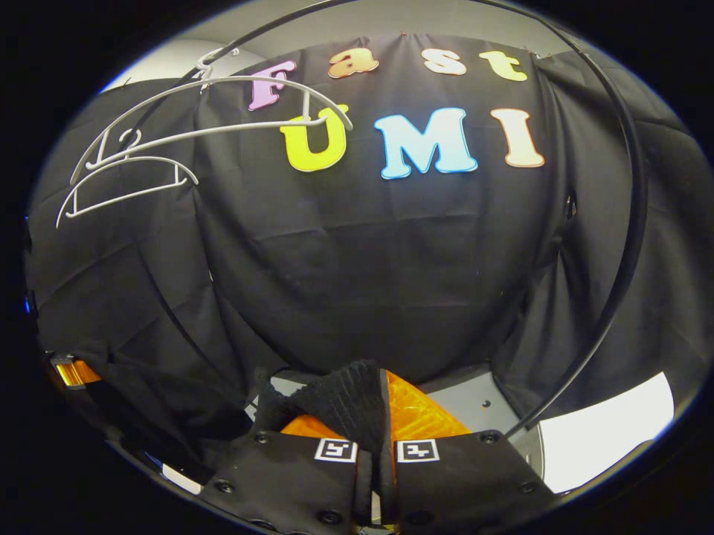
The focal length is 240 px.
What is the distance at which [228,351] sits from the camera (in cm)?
121.0

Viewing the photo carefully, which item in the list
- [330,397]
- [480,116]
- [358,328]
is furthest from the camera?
[358,328]

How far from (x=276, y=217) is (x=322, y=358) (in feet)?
2.651

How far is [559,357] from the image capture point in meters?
0.627

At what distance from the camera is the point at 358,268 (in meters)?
0.946

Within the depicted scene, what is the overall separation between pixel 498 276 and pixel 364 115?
2.936ft

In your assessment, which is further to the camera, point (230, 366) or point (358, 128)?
point (230, 366)

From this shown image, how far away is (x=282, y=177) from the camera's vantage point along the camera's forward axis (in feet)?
3.043

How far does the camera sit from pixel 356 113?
0.752 m

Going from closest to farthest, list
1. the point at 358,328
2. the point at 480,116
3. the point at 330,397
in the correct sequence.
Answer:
the point at 330,397
the point at 480,116
the point at 358,328

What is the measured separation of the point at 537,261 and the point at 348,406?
1.010 meters

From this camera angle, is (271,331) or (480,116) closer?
(480,116)

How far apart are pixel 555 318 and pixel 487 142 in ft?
2.742

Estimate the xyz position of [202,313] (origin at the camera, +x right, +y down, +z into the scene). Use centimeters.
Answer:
(-88.1, 28.3, 111.5)

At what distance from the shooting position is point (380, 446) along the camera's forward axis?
6.6cm

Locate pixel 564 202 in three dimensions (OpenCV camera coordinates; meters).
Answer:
(0.763, -0.287, 0.598)

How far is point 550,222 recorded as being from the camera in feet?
2.172

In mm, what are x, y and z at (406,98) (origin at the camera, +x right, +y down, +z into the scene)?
(169, -737, 671)

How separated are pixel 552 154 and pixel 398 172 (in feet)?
2.091

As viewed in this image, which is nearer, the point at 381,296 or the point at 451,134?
the point at 451,134

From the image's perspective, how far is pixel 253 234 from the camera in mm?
1044

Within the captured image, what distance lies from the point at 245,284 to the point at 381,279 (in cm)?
71.1

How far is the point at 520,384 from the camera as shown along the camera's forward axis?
0.777 metres
